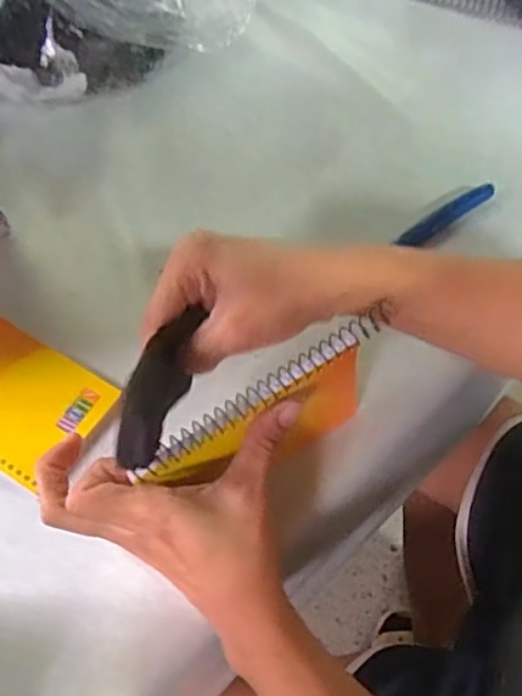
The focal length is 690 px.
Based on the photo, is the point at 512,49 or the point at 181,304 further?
the point at 512,49

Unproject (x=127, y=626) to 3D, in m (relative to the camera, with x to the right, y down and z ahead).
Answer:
(-0.073, 0.153, 0.362)

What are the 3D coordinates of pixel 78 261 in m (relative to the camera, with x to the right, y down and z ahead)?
(-0.123, -0.054, 0.494)

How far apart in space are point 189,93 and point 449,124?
195 mm

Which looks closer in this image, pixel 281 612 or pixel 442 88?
pixel 281 612

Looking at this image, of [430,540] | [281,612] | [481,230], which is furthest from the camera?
[430,540]

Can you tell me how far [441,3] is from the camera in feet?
1.972

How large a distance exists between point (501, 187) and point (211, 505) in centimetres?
31.1

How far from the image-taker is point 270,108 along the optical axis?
1.803ft

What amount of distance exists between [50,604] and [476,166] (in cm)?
40.3

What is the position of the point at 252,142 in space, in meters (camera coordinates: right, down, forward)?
(-0.004, -0.143, 0.535)

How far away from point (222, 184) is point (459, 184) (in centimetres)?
16.7

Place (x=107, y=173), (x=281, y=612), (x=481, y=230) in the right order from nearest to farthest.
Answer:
(x=281, y=612), (x=481, y=230), (x=107, y=173)

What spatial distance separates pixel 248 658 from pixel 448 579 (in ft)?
1.528

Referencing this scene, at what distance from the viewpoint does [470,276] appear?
1.181 ft

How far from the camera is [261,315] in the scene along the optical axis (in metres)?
0.342

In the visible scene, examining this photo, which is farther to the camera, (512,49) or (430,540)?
(430,540)

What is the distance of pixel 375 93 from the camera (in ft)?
1.814

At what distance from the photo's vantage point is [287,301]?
343 mm

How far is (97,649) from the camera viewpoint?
1.175 feet

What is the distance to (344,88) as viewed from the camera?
557 mm

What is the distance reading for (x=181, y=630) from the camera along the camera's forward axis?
358 mm

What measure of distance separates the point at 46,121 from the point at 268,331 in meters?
0.318
